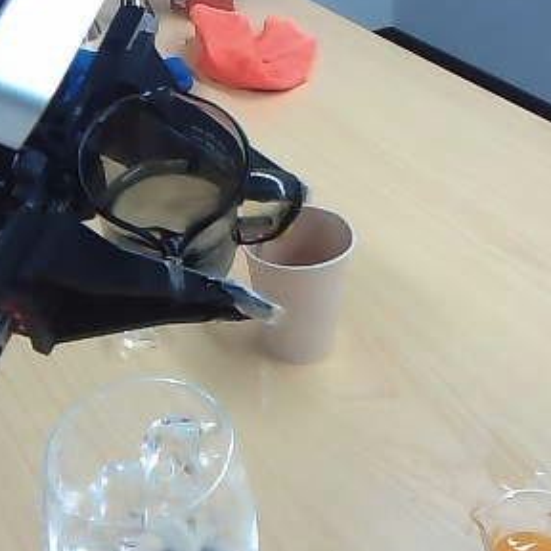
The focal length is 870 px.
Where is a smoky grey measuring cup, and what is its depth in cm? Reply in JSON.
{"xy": [169, 154], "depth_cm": 30.8}
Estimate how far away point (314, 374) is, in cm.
59.7
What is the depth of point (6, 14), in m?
0.226
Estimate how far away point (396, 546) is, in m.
0.487
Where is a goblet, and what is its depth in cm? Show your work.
Position in the image: (152, 498)
Opposite edges: (43, 531), (245, 478)
Size in pixels = √((245 − 43)² + (531 − 478)²) = 209 px
Real size ≈ 7.2 cm
Depth = focal length × real size ÷ size in pixels = 870 × 7.2 ÷ 209 = 30.0 cm
